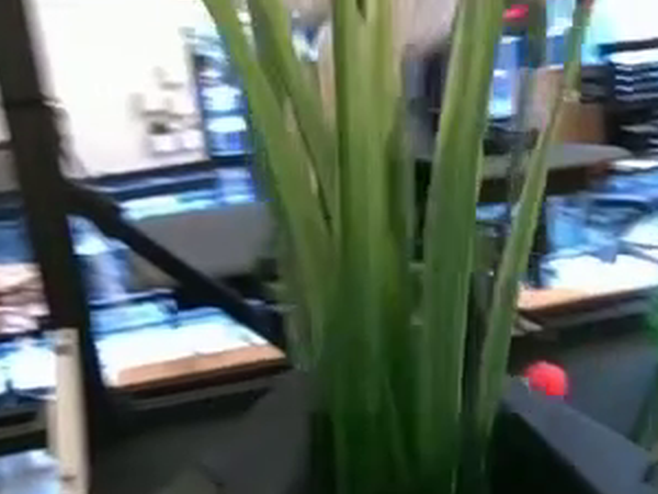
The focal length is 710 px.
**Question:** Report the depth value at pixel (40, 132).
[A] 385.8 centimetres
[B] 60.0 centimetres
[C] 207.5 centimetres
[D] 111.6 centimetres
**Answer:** B

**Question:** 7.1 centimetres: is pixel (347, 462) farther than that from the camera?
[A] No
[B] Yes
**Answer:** B

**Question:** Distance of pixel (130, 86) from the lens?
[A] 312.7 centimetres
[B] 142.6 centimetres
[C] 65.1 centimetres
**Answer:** A

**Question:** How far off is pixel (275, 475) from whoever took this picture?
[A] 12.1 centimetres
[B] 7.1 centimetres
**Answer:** B

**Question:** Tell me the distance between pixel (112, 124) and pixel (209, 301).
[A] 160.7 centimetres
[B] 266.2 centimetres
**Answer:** B

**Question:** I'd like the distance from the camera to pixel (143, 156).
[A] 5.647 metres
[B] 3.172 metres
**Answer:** B

